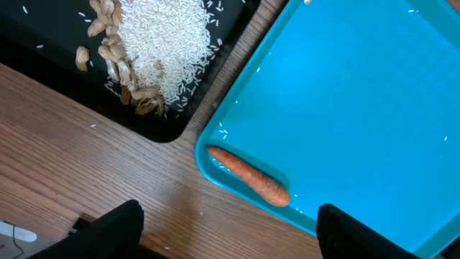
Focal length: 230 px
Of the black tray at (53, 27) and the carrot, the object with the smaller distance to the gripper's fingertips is the carrot.
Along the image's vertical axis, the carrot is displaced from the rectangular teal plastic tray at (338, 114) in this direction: down.
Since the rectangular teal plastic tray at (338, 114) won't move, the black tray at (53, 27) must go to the right in the image to meet it.
